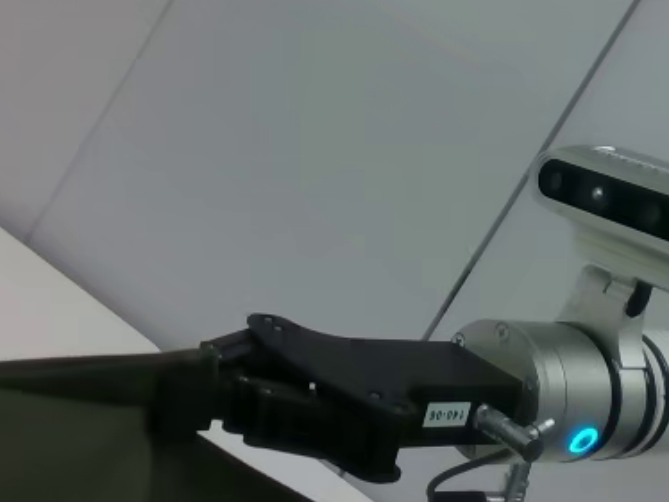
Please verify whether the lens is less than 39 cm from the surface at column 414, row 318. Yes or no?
no
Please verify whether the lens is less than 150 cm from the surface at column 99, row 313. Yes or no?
yes
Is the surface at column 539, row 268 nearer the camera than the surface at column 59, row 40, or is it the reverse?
the surface at column 539, row 268
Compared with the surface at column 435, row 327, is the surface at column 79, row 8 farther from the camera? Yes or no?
yes
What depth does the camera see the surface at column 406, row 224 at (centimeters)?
93.2 cm
